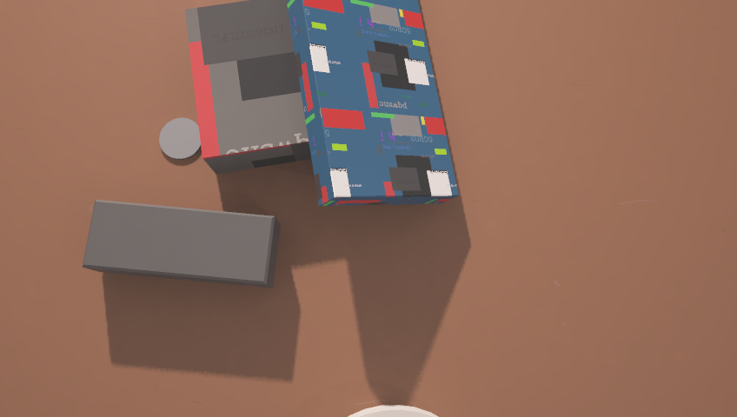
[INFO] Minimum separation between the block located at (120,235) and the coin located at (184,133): 32 mm
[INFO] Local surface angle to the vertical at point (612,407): 90 degrees
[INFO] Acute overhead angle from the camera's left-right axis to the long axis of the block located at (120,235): 5 degrees
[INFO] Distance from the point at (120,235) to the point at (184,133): 70 mm
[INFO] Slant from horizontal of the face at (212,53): 0 degrees
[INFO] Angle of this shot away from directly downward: 12 degrees
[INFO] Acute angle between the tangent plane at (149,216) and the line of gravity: 90 degrees
